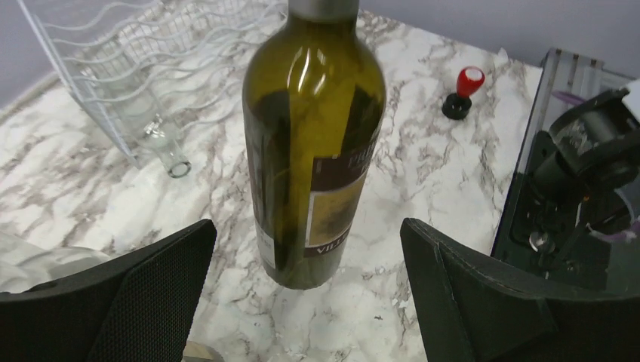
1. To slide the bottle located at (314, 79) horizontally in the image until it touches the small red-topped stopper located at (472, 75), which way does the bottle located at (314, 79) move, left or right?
right
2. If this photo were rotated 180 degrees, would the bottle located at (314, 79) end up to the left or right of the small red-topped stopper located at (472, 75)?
right
